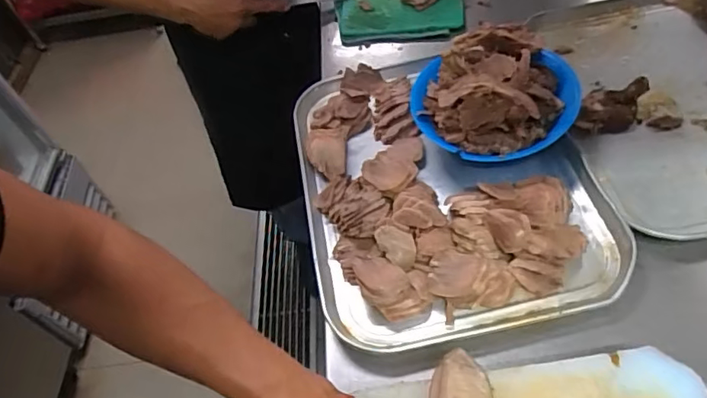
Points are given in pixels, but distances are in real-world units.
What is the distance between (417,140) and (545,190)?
0.645 ft

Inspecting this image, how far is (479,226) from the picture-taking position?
63.0 centimetres

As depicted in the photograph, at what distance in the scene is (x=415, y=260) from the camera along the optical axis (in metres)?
0.628

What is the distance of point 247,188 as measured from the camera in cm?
137.2

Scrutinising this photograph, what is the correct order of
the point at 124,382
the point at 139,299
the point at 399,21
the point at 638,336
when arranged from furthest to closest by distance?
the point at 124,382 > the point at 399,21 > the point at 638,336 > the point at 139,299

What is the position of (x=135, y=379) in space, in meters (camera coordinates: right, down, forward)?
(-0.602, 0.498, 1.540)

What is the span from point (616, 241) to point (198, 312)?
0.461m

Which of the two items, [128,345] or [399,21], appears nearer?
[128,345]

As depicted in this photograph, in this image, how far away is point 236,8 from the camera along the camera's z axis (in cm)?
98.2

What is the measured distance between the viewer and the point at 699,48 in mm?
803

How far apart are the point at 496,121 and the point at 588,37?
32.7 centimetres

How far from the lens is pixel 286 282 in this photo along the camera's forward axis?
1794mm

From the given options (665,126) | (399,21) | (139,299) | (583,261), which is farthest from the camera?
(399,21)

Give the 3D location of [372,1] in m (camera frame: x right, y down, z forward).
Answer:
(0.037, -0.365, 0.996)

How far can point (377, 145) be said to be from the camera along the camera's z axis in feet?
2.567

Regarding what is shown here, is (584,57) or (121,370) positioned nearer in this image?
(584,57)

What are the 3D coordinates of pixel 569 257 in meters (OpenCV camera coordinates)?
(0.241, 0.065, 0.593)

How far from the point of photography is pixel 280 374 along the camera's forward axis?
46.0 cm

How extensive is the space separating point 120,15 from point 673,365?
2.773 metres

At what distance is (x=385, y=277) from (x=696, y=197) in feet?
1.305

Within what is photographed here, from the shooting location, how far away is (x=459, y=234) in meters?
0.623

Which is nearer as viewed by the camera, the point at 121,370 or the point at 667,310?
the point at 667,310

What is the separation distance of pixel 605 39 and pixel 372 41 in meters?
0.385
